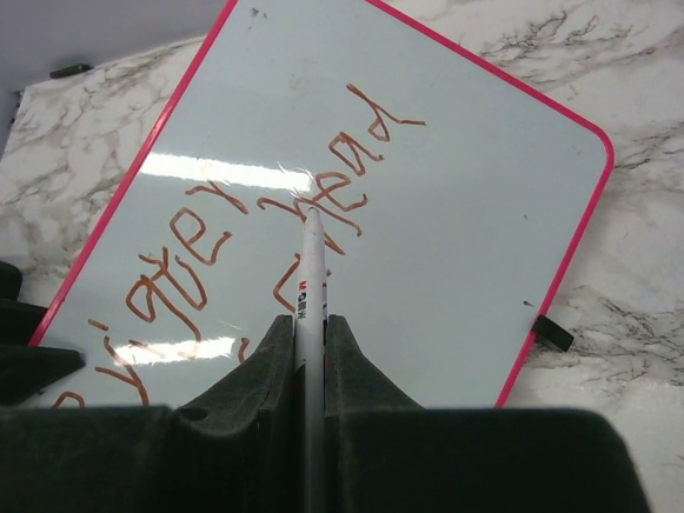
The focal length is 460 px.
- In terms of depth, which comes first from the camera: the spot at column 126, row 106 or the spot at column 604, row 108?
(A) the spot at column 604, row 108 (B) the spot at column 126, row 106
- A
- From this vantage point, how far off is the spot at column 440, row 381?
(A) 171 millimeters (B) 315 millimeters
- B
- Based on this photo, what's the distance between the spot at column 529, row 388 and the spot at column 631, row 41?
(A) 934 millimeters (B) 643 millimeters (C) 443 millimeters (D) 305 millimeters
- D
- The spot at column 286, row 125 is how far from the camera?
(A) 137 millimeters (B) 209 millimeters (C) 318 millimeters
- C
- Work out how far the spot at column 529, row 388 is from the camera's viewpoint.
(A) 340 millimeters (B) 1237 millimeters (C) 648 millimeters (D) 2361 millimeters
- A
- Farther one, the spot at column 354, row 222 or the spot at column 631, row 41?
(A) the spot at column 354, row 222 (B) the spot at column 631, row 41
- B
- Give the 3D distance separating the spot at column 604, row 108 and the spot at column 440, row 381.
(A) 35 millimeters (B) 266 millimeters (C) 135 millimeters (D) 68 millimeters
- B
